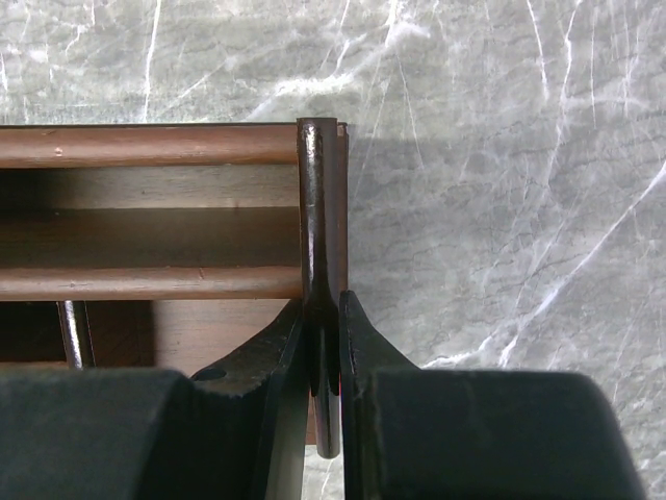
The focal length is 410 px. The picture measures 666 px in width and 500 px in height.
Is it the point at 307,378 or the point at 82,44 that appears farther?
the point at 82,44

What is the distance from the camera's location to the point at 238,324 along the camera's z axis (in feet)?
0.762

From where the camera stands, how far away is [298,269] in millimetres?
123

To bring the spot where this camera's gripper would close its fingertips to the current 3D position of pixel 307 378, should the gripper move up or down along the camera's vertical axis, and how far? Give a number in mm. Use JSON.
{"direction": "down", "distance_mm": 21}

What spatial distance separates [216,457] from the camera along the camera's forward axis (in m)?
0.051

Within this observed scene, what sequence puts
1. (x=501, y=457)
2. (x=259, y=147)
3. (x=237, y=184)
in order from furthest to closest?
(x=237, y=184) > (x=259, y=147) > (x=501, y=457)

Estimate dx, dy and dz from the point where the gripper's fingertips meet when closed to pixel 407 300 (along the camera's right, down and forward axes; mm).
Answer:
(45, 13, 96)

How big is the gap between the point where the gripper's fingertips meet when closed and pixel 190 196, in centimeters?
10.1

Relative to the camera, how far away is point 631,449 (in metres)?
0.272

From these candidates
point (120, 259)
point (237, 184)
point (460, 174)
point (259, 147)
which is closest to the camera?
point (259, 147)

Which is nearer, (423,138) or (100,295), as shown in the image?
(100,295)

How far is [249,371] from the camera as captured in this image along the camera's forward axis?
7.7cm

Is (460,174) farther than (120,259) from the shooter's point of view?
Yes

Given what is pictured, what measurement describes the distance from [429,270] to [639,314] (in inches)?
5.33

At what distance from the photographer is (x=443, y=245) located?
0.238m

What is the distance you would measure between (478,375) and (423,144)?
20.5cm

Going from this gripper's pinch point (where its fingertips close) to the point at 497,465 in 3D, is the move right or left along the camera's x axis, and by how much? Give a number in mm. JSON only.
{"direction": "right", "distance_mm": 17}

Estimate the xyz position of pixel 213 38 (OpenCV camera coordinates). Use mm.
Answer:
(-66, -108, 210)

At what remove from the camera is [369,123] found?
0.726 feet

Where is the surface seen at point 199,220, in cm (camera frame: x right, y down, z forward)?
(-6.3, -1.2, 18.2)

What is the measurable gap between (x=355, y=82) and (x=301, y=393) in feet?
0.548

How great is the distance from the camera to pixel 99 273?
0.122m

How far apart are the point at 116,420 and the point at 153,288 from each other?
9.8 cm

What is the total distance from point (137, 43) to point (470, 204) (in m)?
0.198

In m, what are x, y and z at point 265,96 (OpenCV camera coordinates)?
(-0.040, -0.081, 0.218)

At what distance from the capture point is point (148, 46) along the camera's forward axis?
0.692 feet

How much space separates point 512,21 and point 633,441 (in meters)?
0.275
